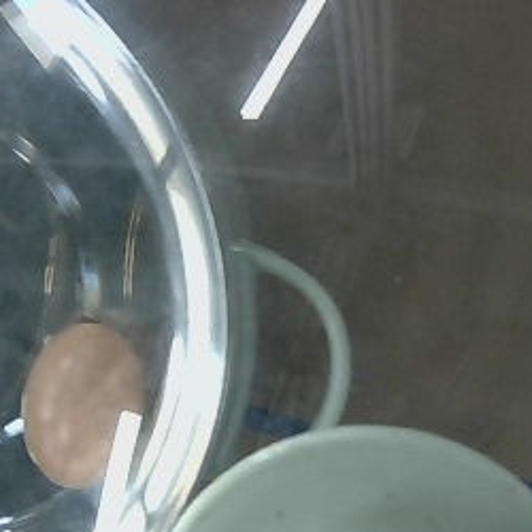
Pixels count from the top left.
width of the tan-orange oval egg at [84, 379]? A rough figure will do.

approximately 29 mm

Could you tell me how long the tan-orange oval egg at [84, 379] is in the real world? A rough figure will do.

approximately 45 mm

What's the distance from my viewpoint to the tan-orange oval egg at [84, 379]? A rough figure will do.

approximately 290 mm

